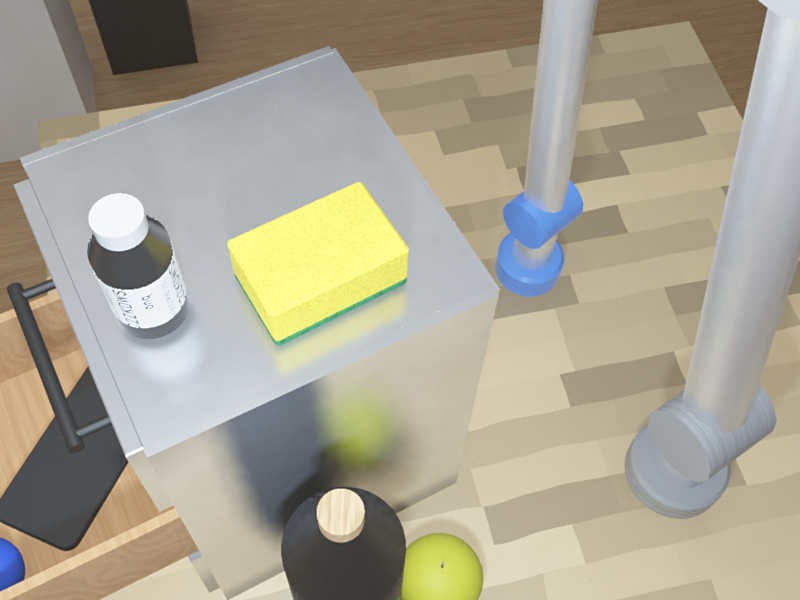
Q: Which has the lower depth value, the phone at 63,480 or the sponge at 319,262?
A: Comparing the phone at 63,480 and the sponge at 319,262, the smaller distance from the camera belongs to the sponge.
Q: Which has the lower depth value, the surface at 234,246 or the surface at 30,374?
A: Comparing the surface at 234,246 and the surface at 30,374, the smaller distance from the camera belongs to the surface at 234,246.
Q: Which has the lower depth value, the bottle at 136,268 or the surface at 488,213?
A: Comparing the bottle at 136,268 and the surface at 488,213, the smaller distance from the camera belongs to the bottle at 136,268.
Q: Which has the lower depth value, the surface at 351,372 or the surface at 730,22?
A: Comparing the surface at 351,372 and the surface at 730,22, the smaller distance from the camera belongs to the surface at 351,372.
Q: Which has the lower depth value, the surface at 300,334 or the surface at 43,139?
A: Comparing the surface at 300,334 and the surface at 43,139, the smaller distance from the camera belongs to the surface at 300,334.
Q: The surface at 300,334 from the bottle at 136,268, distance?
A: The real-world distance between the surface at 300,334 and the bottle at 136,268 is approximately 115 mm.
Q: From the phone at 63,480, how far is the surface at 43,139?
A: Straight-line distance, the phone at 63,480 to the surface at 43,139: 517 mm.
